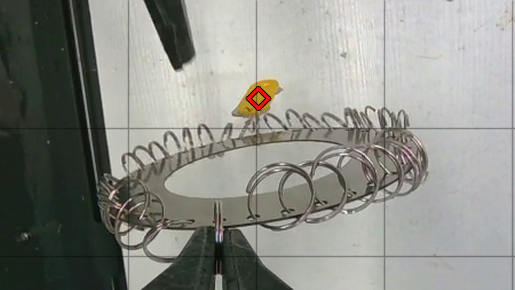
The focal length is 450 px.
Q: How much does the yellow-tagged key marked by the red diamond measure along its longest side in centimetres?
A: around 4.0 cm
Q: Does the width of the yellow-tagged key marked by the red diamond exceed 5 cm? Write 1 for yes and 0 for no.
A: 0
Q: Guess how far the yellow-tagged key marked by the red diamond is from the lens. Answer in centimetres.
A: around 39.6 cm
